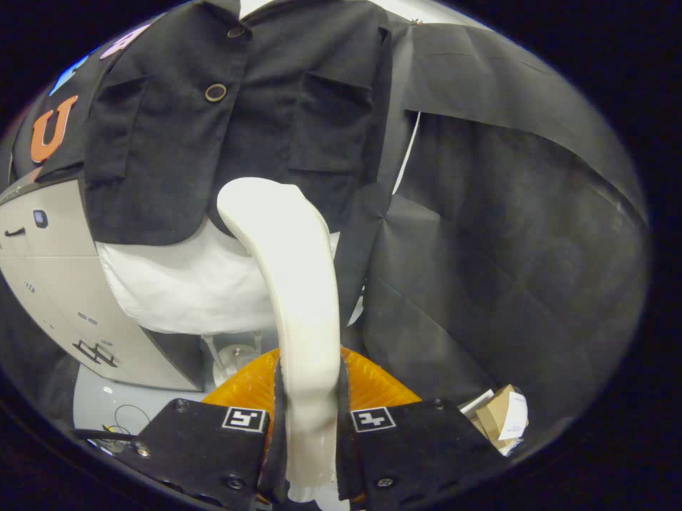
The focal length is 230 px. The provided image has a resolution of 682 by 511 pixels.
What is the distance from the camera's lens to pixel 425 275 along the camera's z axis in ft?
2.642

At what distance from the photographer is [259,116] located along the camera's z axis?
0.194 meters

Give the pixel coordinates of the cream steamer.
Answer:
(294, 284)

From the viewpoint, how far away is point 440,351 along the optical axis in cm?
74.1

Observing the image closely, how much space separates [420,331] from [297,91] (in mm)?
920

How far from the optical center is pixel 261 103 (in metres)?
0.185

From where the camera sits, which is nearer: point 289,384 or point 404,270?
point 289,384

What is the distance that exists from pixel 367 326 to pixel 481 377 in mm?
597

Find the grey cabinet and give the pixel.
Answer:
[67, 284]

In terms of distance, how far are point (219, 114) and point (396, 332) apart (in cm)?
99.7

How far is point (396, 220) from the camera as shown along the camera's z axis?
2.747 ft

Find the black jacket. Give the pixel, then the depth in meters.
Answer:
(237, 121), 0.187 meters

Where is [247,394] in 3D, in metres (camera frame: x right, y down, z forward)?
(-0.038, 0.069, 0.074)

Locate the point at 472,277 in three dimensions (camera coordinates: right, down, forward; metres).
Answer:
(0.422, 0.076, 0.641)

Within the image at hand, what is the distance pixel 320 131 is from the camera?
0.233m

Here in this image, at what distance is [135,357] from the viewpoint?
1.164 ft

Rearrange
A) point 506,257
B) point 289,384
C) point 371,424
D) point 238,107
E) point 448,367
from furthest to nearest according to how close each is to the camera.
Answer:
point 448,367 → point 506,257 → point 238,107 → point 289,384 → point 371,424

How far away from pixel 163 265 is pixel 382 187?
0.764 meters

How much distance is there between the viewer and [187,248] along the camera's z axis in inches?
9.18

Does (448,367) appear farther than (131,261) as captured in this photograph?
Yes
